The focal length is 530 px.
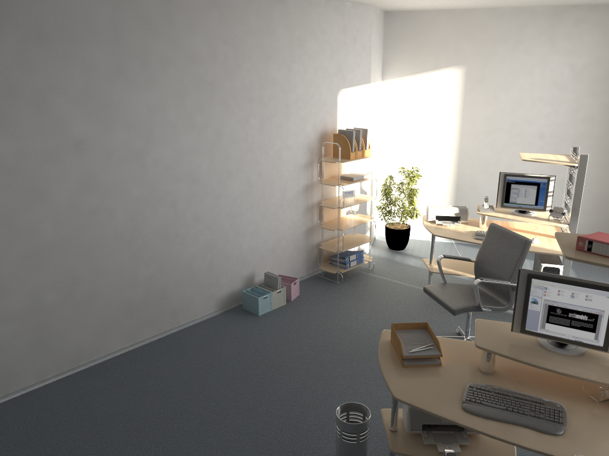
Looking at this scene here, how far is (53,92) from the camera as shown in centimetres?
371

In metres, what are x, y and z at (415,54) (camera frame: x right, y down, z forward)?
(1.41, -2.22, 6.73)

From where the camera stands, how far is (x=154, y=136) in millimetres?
4348

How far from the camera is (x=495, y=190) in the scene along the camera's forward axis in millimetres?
6917

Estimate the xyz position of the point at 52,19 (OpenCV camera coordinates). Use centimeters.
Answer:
(-173, -143, 361)

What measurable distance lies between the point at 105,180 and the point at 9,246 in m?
0.83

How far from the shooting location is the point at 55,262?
156 inches

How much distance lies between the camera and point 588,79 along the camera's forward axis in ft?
20.4

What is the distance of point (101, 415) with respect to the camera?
147 inches

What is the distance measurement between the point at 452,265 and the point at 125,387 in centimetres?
349

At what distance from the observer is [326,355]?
447 centimetres

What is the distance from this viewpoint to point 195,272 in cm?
494

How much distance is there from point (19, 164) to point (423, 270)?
4.40 metres

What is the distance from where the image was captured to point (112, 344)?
176 inches

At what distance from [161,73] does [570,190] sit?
158 inches

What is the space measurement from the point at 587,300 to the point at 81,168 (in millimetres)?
3468

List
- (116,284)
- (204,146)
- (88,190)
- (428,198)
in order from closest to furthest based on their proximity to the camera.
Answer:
(88,190)
(116,284)
(204,146)
(428,198)

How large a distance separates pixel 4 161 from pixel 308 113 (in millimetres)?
2982

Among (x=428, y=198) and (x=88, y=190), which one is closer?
(x=88, y=190)

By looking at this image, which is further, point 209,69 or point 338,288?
point 338,288

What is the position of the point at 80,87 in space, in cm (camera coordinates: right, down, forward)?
(-163, -102, 384)

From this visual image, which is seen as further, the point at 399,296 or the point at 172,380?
the point at 399,296

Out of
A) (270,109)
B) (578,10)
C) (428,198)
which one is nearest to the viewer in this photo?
(270,109)
